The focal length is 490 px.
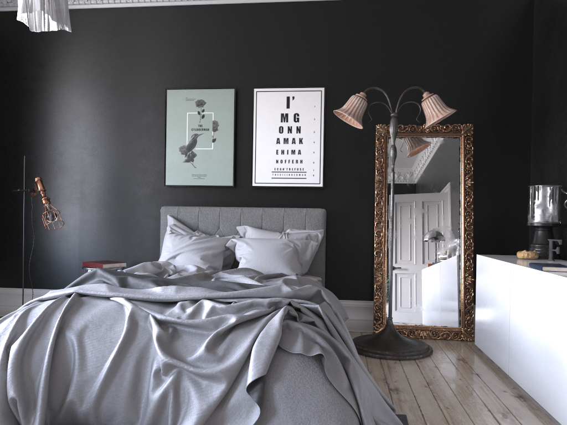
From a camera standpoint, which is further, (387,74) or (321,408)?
(387,74)

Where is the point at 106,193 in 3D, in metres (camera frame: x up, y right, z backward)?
(0.33, -2.00, -5.54)

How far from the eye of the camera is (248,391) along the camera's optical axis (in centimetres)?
241

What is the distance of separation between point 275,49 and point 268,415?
4054mm

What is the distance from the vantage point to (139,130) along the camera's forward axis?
5491 millimetres

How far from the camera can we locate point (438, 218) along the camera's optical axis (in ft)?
16.5

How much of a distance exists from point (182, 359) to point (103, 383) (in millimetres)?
413

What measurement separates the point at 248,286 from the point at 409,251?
90.7 inches

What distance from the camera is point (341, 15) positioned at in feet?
17.1

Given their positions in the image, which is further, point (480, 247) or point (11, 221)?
point (11, 221)

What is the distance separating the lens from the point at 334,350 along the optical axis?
2.70 metres

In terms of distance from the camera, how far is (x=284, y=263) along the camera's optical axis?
14.9 ft

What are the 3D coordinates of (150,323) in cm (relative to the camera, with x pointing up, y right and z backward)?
(-56, -73, -269)

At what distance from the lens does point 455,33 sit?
509 cm

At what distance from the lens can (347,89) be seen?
5.22 metres

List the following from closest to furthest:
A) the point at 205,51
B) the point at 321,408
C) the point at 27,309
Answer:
the point at 321,408 < the point at 27,309 < the point at 205,51

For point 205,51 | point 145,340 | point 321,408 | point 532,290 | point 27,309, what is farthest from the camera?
point 205,51

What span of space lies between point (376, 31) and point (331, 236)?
2223 millimetres

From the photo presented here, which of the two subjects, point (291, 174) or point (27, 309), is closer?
point (27, 309)

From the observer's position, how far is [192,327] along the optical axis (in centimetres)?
268

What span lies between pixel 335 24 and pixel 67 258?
3.96 m

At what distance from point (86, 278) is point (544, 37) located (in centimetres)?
464

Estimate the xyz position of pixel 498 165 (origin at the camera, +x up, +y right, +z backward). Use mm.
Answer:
(583, 2214, -5053)
